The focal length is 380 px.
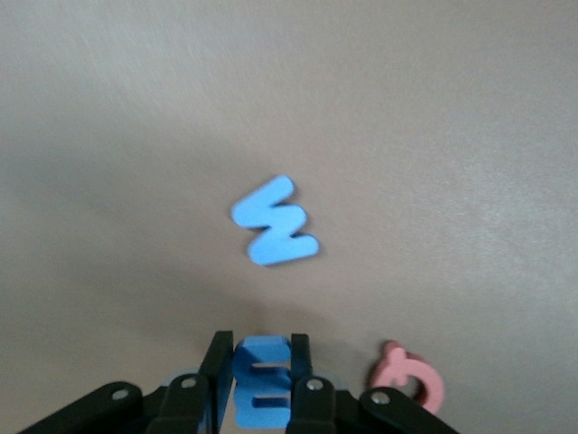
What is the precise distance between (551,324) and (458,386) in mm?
52

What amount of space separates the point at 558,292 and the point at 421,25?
0.451 ft

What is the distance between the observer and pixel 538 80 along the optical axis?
0.556 feet

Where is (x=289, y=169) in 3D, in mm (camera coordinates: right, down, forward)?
(0, -22, 180)

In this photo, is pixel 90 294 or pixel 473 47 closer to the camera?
pixel 473 47

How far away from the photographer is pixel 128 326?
192mm

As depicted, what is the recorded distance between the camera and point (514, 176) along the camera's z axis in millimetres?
173

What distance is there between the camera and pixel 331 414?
0.101 m

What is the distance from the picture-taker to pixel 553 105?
0.170 m

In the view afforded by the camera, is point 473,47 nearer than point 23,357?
Yes

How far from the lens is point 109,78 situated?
0.183 meters

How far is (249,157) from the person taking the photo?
0.181 metres

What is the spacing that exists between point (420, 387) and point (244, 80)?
0.552 ft

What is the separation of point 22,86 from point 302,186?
0.148 m

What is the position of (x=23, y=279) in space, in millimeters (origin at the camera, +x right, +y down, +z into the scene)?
(-138, 33, 194)

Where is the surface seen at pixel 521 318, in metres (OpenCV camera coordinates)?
(0.109, 0.047, 0.177)

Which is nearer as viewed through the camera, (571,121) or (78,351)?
(571,121)

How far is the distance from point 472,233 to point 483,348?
5.5 cm

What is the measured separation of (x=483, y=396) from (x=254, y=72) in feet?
0.618

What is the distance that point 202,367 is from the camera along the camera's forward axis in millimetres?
129

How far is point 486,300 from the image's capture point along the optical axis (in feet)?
0.583
